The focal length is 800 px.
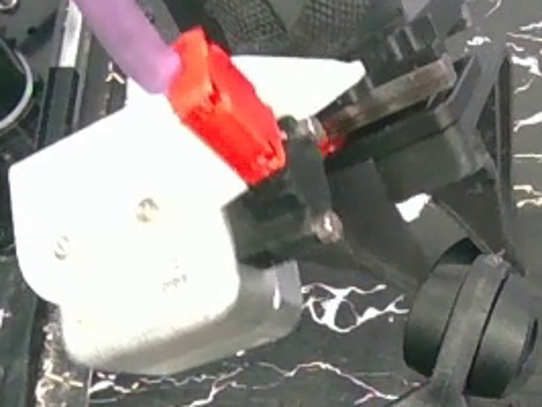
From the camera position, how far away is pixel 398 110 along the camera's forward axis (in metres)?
0.187

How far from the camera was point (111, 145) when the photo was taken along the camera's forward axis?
0.496 feet

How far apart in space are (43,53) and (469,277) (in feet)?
1.513

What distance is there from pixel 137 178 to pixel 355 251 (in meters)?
0.112

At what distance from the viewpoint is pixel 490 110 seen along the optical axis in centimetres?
24.6

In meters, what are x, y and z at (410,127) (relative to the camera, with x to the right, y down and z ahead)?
(0.032, -0.017, 0.184)

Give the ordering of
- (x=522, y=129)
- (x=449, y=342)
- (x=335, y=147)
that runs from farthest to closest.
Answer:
(x=522, y=129)
(x=335, y=147)
(x=449, y=342)

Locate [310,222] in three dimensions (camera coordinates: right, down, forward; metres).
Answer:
(0.007, 0.003, 0.141)

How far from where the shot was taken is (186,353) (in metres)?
0.154

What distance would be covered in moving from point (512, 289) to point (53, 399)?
37.1 cm

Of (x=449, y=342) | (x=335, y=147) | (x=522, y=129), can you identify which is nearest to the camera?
(x=449, y=342)

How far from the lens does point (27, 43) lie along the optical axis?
550mm

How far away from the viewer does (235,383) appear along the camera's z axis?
0.429 meters

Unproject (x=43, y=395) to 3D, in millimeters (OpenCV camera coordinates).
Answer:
(-124, 106, 454)

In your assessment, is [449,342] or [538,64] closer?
[449,342]

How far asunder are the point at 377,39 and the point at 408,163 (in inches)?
1.18

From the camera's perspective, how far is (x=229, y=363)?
1.424 ft

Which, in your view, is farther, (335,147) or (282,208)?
(335,147)

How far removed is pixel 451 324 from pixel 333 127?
0.077 meters

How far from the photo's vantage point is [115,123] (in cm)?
15.2

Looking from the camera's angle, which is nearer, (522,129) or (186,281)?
(186,281)

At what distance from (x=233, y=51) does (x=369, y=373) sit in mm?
255

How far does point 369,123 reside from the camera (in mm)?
189
